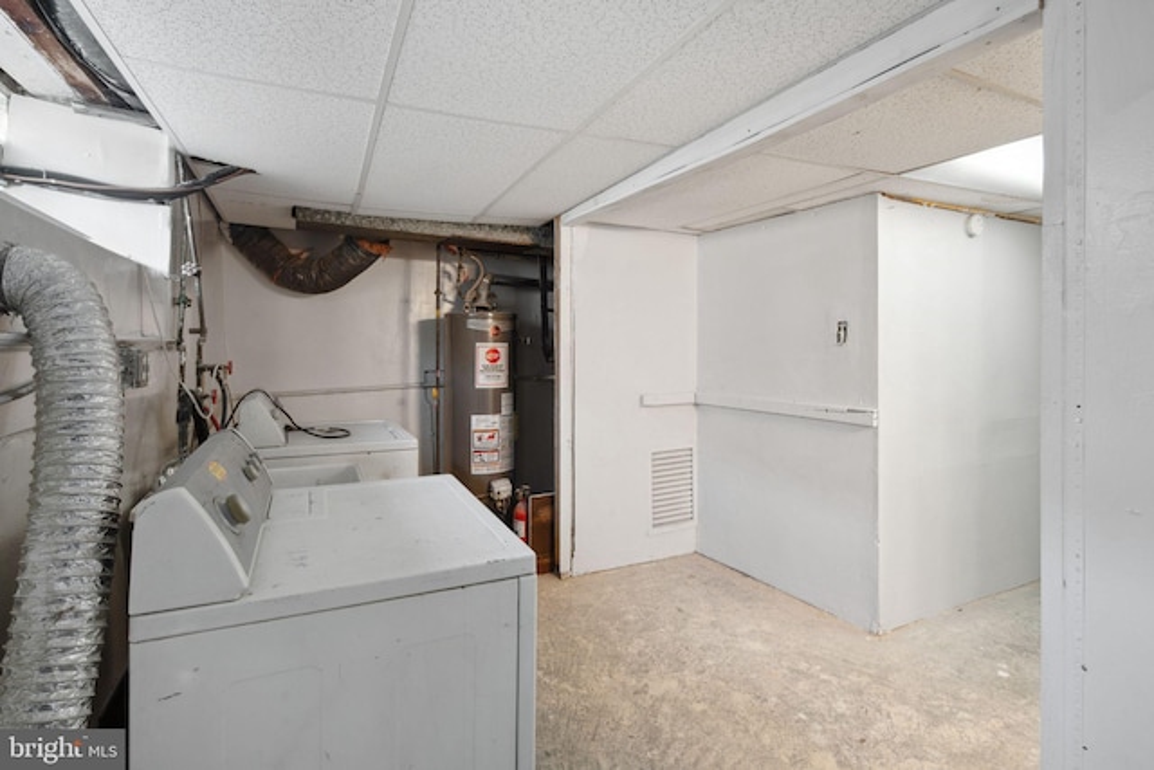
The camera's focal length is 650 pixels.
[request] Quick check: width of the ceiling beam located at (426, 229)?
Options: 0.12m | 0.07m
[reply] 0.12m
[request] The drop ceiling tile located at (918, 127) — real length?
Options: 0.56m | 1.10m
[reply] 1.10m
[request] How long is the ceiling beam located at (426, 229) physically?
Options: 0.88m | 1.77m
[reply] 1.77m
